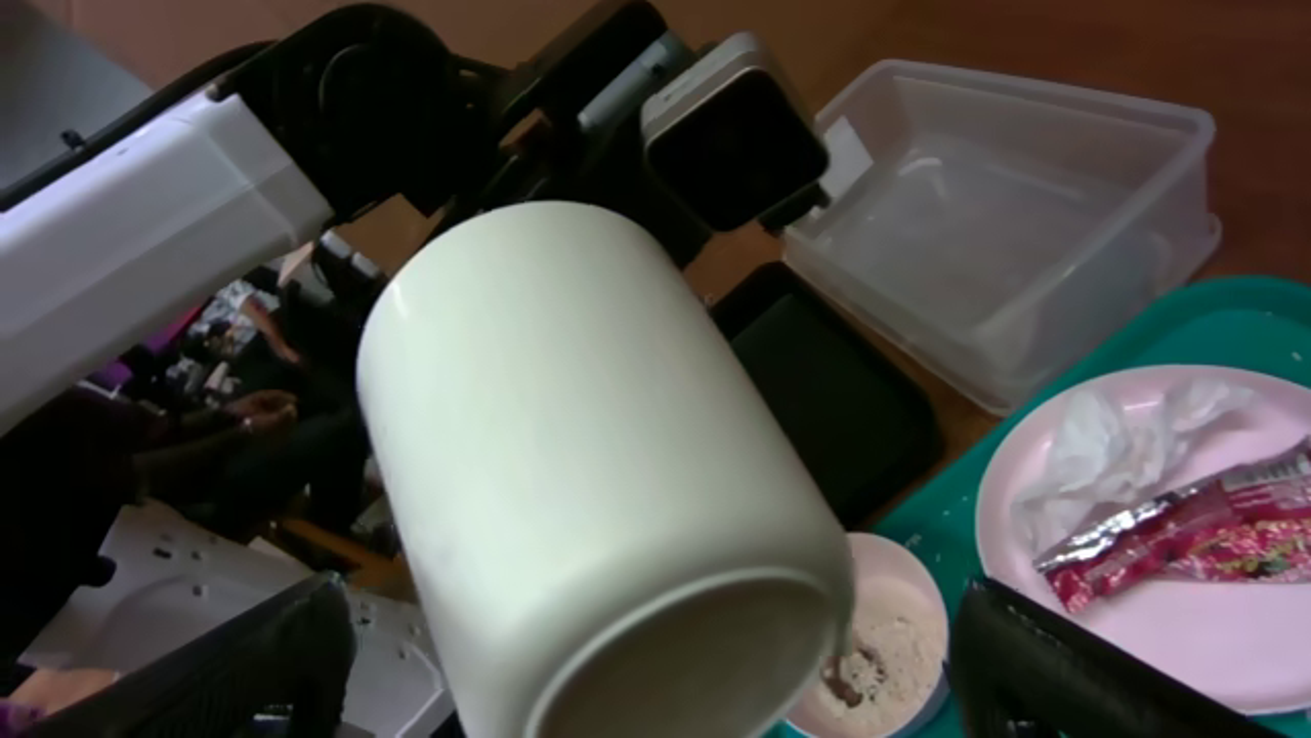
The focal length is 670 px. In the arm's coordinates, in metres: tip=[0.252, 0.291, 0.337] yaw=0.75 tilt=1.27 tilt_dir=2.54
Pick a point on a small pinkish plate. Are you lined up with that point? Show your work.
Small pinkish plate: at (1213, 632)
Spot straight below the gripper: (648, 610)
Offset right in the image ≈ 0.090 m
Offset up in the image ≈ 0.087 m (as if seen from straight overhead; perspective puts the point's pixel below the landing spot)
Image right, in the arm's axes = (cos(yaw), sin(yaw)) = (cos(0.75), sin(0.75)) = (0.732, 0.682)
Image up, in the arm's axes = (-sin(yaw), cos(yaw)) = (-0.682, 0.732)
Move = offset right · image right + offset up · image up = 0.090 · (0.732, 0.682) + 0.087 · (-0.682, 0.732) = (0.007, 0.125) m
Target = tip + move = (0.252, 0.291) + (0.007, 0.125) = (0.259, 0.416) m
Length of the move = √(0.007² + 0.125²) = 0.125 m
Lined up (within 0.02 m)? 0.125 ≥ 0.02, so no
